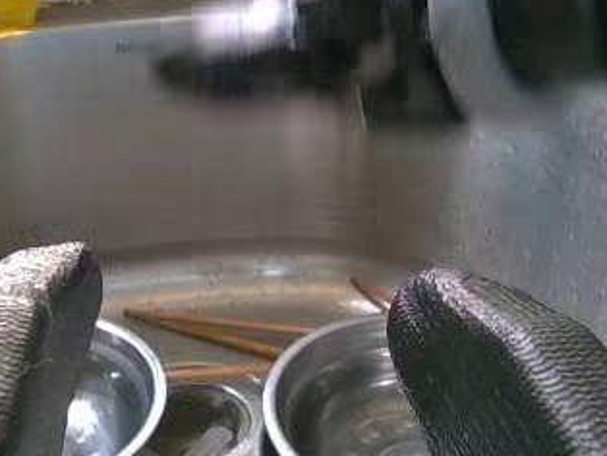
sensor-to-spot at pixel 491,6 distance ... 7.0 inches.
sensor-to-spot at pixel 300,412 distance ... 17.2 inches.
sensor-to-spot at pixel 374,28 distance ... 7.6 inches.
sensor-to-spot at pixel 352,58 distance ... 7.8 inches.
sensor-to-spot at pixel 151,269 distance ... 22.5 inches.
sensor-to-spot at pixel 188,368 distance ... 20.4 inches.
point-to-point distance the spot at pixel 374,28–the spot at pixel 14,348 ... 5.7 inches.
